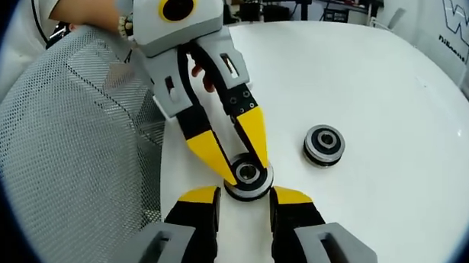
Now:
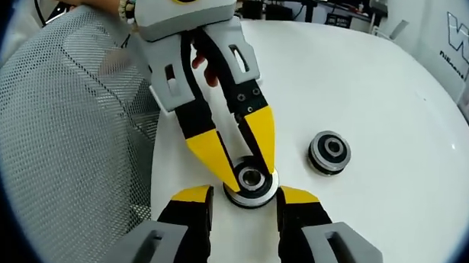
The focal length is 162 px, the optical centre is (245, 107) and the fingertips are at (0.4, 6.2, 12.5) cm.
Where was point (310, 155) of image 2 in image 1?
[305, 149]
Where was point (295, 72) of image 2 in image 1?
[289, 72]
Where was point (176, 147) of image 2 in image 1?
[182, 150]
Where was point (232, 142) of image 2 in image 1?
[231, 142]
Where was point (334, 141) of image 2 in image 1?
[327, 134]
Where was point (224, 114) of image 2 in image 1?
[223, 117]
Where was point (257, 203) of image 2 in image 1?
[253, 194]
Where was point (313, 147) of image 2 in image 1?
[306, 141]
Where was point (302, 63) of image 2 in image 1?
[296, 62]
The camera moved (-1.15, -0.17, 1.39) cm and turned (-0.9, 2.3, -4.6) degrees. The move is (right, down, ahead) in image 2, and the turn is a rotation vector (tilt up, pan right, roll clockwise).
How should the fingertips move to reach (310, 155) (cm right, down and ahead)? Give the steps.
Same point in image 1: (305, 149)
Lens distortion: too large to triangulate
Estimated depth ≈ 13.4 cm
Right of the camera ≈ 6.0 cm
Down from the camera ≈ 4.4 cm
Offset = (right, down, depth) - fingertips = (6.0, 4.4, 13.4) - (0.4, 6.2, 12.5) = (5.6, -1.8, 0.9) cm
Would the fingertips close on that exact spot? no
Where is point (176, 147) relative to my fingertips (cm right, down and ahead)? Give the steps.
Same point in image 1: (182, 150)
Lens distortion: small
With the camera's turn undone = (182, 150) rotated by (0.9, -2.3, 4.6) degrees = (171, 142)
Shift in x = 171 - 176 = -5 px, too small to triangulate
Estimated depth ≈ 14.9 cm
Right of the camera ≈ -6.9 cm
Down from the camera ≈ 4.1 cm
Offset = (right, down, depth) - fingertips = (-6.9, 4.1, 14.9) - (0.4, 6.2, 12.5) = (-7.3, -2.1, 2.4) cm
Would the fingertips close on that exact spot? no
